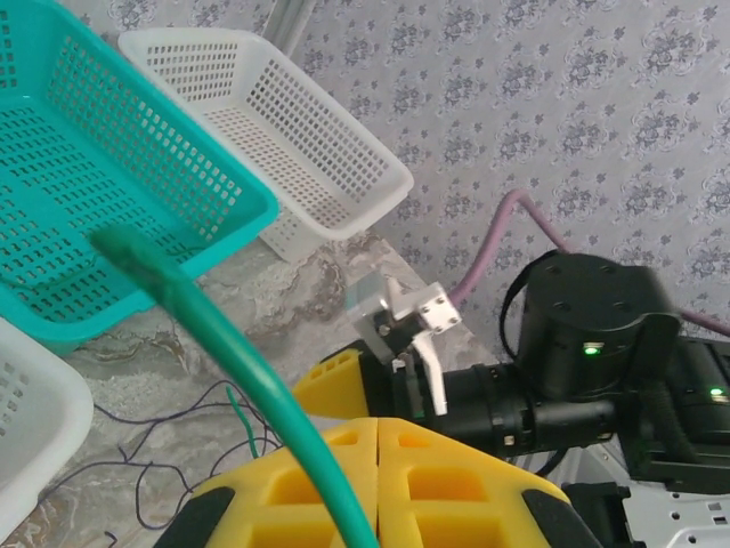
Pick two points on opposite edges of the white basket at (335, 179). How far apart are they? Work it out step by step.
Real span: about 35.2 cm
Edge pixels: (160, 28), (361, 230)
Span in pixels = sqrt((361 - 160)^2 + (230 - 28)^2) = 285 px
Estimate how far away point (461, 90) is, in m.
0.652
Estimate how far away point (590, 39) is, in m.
0.551
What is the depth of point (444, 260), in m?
0.764
